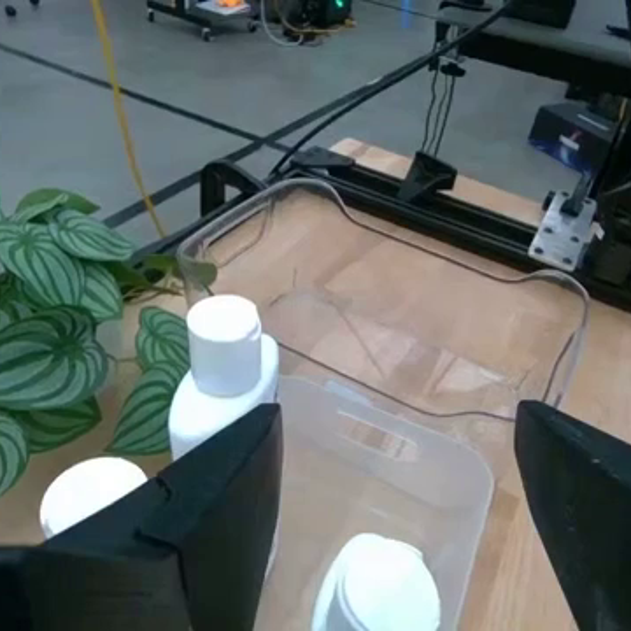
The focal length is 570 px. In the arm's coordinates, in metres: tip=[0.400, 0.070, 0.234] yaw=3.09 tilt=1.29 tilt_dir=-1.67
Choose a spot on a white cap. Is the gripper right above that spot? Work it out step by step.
White cap: at (223, 318)
Going straight down, the gripper lands at: (349, 569)
Error right in the picture: about -0.046 m
Error up in the picture: about 0.090 m
Picture right, in the arm's axes = (cos(yaw), sin(yaw)) = (cos(3.09), sin(3.09)) = (-0.999, 0.052)
Picture up, in the arm's axes = (-sin(yaw), cos(yaw)) = (-0.052, -0.999)
Move = error right * picture right + error up * picture up = -0.046 * (-0.999, 0.052) + 0.090 * (-0.052, -0.999) = (0.041, -0.092) m
Target = tip + move = (0.400, 0.070) + (0.041, -0.092) = (0.441, -0.022) m
Length of the move = sqrt(0.041^2 + (-0.092)^2) = 0.101 m
Lined up (within 0.02 m)? 0.101 >= 0.02, so no
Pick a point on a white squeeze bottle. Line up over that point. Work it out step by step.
White squeeze bottle: at (226, 386)
Going straight down, the gripper lands at: (349, 569)
Error right in the picture: about -0.042 m
Error up in the picture: about 0.079 m
Picture right, in the arm's axes = (cos(yaw), sin(yaw)) = (cos(3.09), sin(3.09)) = (-0.999, 0.052)
Picture up, in the arm's axes = (-sin(yaw), cos(yaw)) = (-0.052, -0.999)
Move = error right * picture right + error up * picture up = -0.042 * (-0.999, 0.052) + 0.079 * (-0.052, -0.999) = (0.038, -0.081) m
Target = tip + move = (0.400, 0.070) + (0.038, -0.081) = (0.438, -0.011) m
Length of the move = sqrt(0.038^2 + (-0.081)^2) = 0.089 m
Lined up to begin with (within 0.02 m)? 0.089 >= 0.02, so no
